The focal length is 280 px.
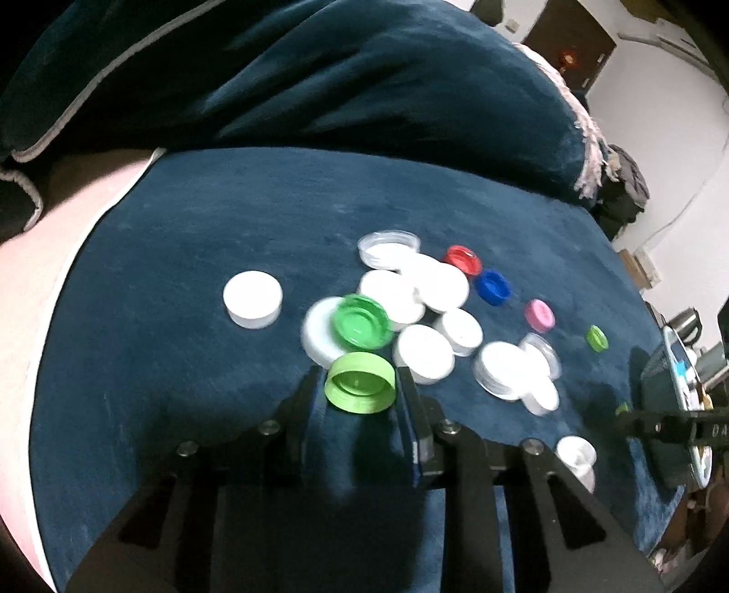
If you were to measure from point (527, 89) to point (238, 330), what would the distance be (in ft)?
1.693

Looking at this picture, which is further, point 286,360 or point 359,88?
point 359,88

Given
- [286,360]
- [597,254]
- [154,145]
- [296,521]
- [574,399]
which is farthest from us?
[597,254]

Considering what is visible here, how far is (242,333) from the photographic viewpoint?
0.446 feet

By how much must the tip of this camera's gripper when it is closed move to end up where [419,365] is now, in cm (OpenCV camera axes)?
(3.0, -0.2, 1.2)

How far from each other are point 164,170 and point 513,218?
0.438 m

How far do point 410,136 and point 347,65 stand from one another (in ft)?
0.420

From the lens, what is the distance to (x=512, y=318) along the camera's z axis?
0.213m

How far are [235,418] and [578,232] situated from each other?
67.6cm

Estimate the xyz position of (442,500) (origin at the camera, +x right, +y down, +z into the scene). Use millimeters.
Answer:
(39, 98, 111)

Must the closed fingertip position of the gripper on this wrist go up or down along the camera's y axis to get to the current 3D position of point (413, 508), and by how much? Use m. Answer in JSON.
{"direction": "down", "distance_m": 0.063}

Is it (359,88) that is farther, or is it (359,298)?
(359,88)

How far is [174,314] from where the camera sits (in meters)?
0.128

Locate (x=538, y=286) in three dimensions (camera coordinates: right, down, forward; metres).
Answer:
(0.190, -0.019, 0.262)

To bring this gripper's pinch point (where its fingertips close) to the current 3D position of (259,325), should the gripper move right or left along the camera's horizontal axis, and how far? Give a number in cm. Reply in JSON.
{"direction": "left", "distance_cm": 5.4}

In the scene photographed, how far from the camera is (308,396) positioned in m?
0.091

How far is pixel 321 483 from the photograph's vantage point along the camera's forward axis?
104mm

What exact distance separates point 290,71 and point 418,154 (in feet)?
0.676

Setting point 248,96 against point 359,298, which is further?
point 248,96

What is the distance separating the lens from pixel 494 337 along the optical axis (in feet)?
0.628

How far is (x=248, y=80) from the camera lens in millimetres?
196

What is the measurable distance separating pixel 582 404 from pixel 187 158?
452 millimetres

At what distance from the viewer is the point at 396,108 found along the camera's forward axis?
0.888ft

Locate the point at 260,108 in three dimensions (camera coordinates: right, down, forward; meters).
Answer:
(-0.109, -0.207, 0.230)

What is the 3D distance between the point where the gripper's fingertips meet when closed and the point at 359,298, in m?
0.040

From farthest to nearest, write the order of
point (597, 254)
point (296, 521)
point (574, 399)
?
point (597, 254)
point (574, 399)
point (296, 521)

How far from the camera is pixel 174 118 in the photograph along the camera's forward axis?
19.5cm
